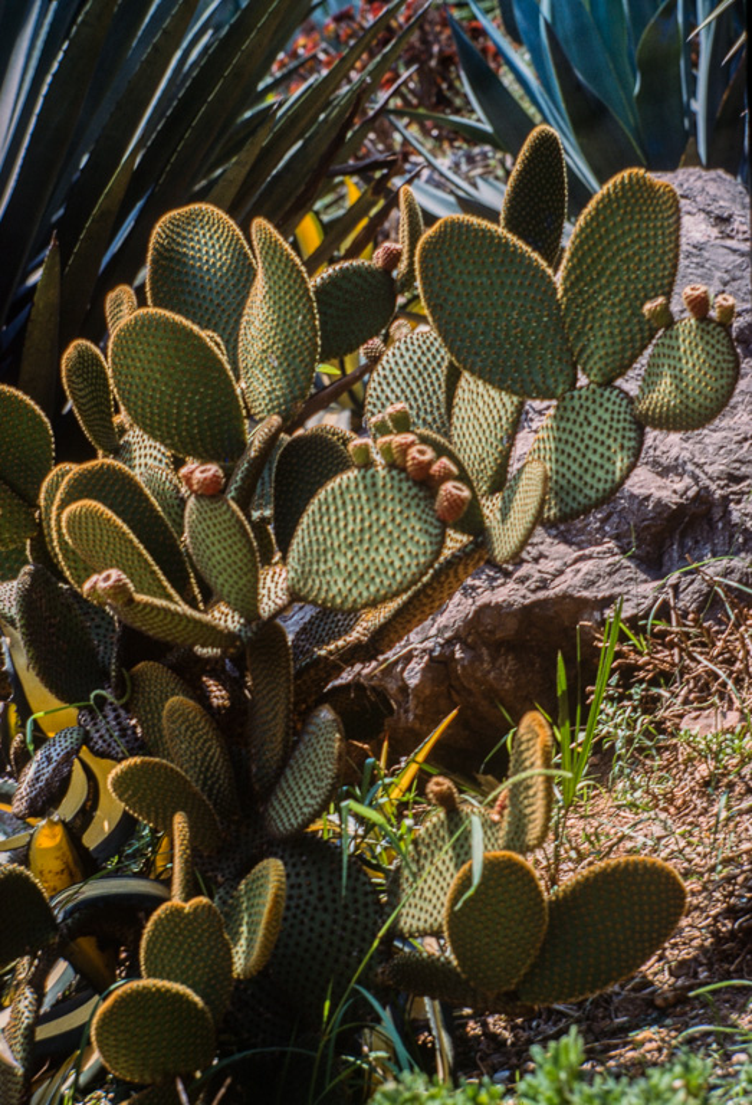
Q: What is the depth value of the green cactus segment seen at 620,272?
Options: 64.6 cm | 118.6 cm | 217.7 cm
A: 118.6 cm
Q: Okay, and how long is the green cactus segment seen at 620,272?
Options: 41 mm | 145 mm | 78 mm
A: 145 mm
